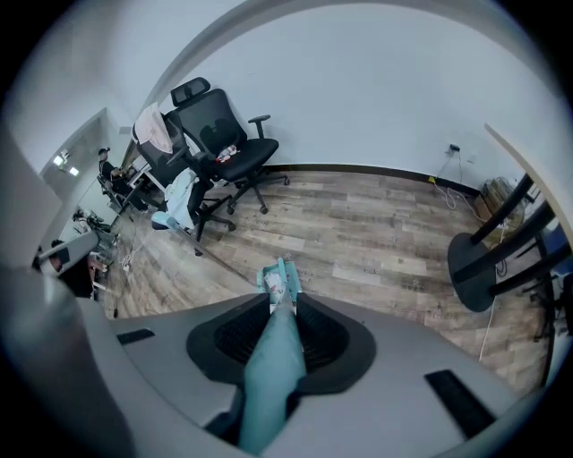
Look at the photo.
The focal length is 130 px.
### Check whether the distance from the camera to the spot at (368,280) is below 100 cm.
yes

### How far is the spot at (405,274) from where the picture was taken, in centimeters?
Roughly 60.9 cm from the viewpoint.

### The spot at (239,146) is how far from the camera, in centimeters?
It's about 111.3 cm away.

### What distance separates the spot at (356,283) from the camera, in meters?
It's 0.675 m away.

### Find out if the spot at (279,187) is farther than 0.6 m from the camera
yes

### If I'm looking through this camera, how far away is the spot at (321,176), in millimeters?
Estimated at 1245 mm.

